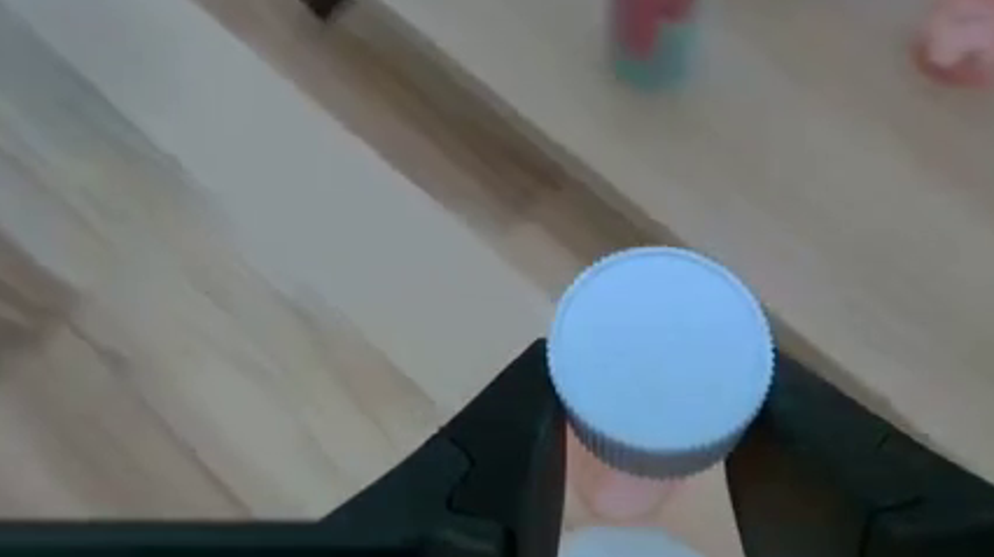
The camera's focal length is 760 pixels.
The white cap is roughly 1.0 inches across.
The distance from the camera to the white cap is 3.6 inches.
